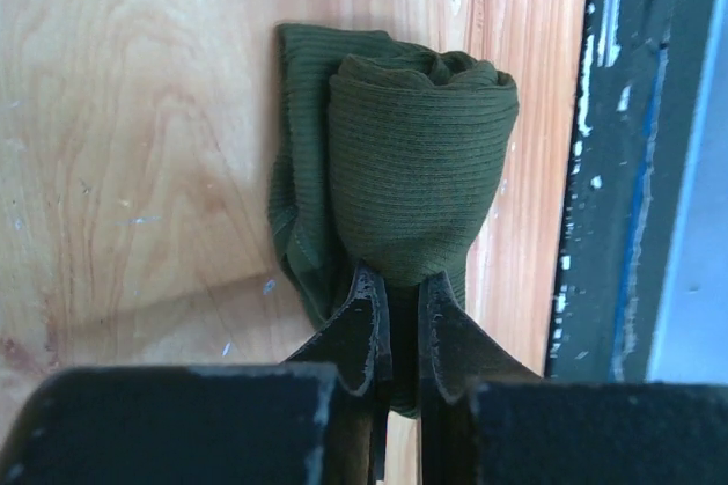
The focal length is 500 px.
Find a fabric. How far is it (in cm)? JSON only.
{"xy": [399, 111], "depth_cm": 11.9}
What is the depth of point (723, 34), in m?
0.30
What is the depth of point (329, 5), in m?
0.14
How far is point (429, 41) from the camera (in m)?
0.16
